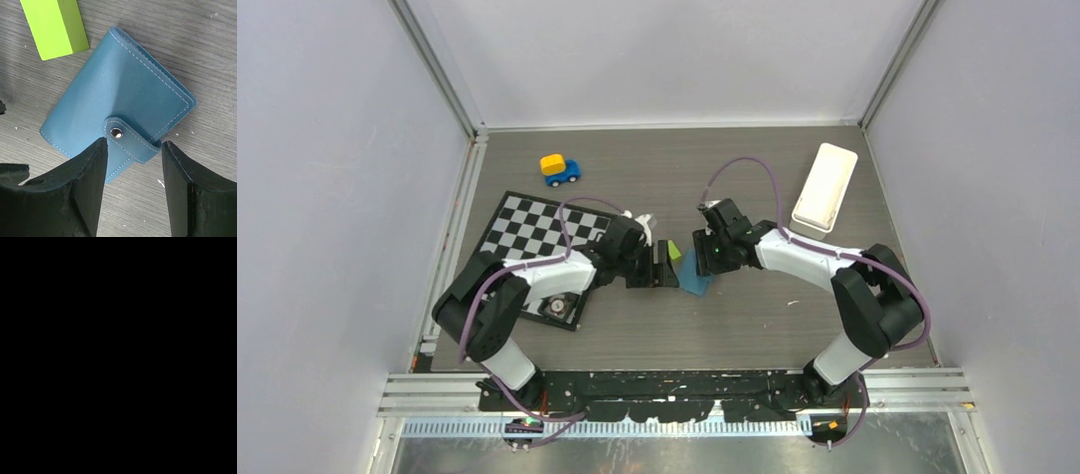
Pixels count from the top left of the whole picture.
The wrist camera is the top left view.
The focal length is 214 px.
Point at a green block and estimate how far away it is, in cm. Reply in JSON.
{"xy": [54, 27], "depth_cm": 13.1}
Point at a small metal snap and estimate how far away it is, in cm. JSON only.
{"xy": [115, 132], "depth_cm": 15.5}
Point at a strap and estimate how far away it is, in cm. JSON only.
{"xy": [133, 143], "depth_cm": 15.6}
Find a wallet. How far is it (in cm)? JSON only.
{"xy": [120, 109], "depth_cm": 15.0}
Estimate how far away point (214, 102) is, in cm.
15.3
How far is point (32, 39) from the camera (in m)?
0.163
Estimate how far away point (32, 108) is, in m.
0.188
